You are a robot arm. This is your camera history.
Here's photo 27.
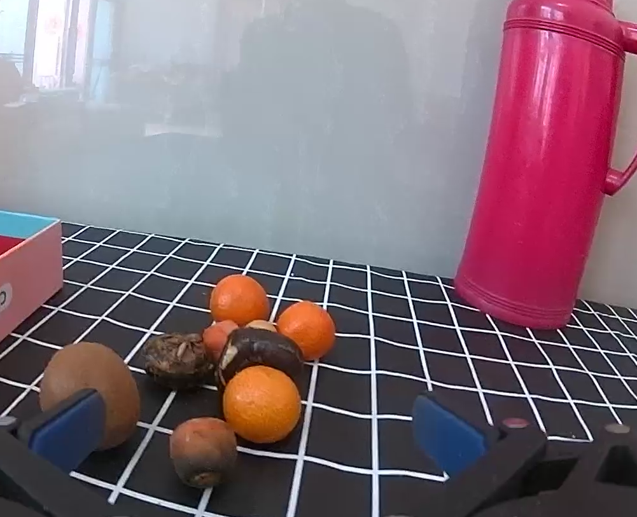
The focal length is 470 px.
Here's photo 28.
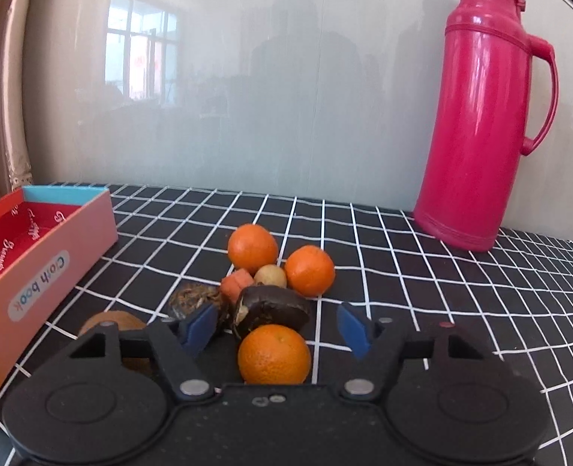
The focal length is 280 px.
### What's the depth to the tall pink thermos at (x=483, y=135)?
25.6 centimeters.

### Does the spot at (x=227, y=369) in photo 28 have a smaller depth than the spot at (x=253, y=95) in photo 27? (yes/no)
Yes.

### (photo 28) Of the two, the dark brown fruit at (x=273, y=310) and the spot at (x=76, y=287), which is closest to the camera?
The dark brown fruit at (x=273, y=310).

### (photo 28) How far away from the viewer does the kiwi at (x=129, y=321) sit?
12.7 centimeters.

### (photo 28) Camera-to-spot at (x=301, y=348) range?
13.6 centimeters.

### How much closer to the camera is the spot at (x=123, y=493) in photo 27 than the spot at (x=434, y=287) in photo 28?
5.8 centimeters.

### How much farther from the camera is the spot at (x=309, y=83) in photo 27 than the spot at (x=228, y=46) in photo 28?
14.9 centimeters.

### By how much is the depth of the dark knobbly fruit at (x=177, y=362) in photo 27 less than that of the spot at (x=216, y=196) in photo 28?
12.6 centimeters.

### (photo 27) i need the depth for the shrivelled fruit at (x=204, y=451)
18.6 centimeters.

